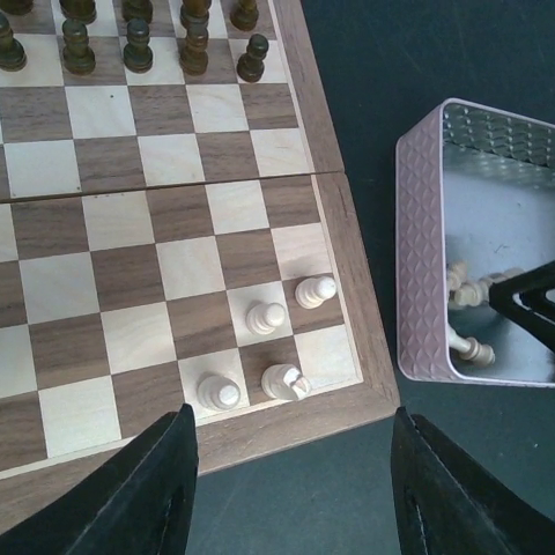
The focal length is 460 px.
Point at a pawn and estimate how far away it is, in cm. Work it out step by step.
Location: (251, 66)
Endpoints: (246, 80), (261, 35)
Apparent span = √((261 - 246)² + (80 - 35)²) = 47 px
Actual span ≈ 2.6 cm
Depth = focal length · actual span / apparent span = 460 · 2.6 / 47 = 25.4 cm
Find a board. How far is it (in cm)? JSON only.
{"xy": [41, 130], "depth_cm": 22.0}
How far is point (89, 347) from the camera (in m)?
0.208
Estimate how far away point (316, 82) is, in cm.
27.7
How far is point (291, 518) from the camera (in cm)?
24.6
